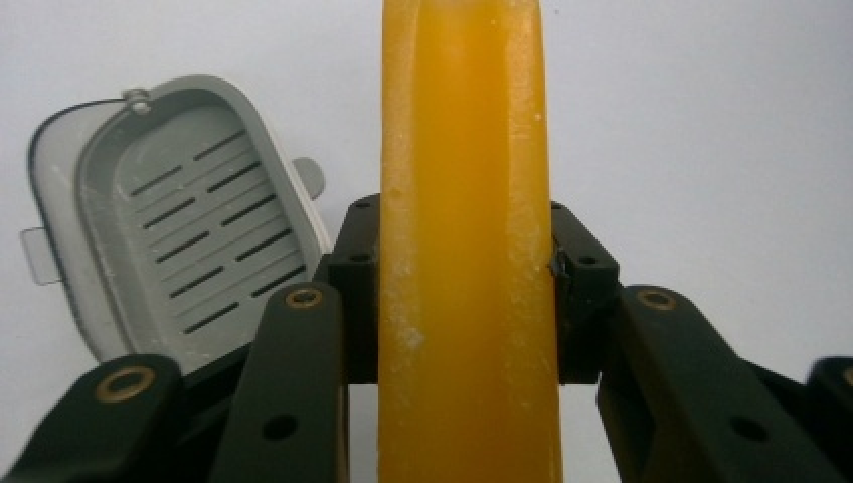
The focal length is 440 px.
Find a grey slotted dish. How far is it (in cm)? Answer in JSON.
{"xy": [182, 220], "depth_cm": 18.1}
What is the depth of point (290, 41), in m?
0.248
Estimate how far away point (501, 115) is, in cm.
8.5
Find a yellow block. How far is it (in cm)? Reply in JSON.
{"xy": [469, 407], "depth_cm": 7.6}
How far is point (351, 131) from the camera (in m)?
0.238
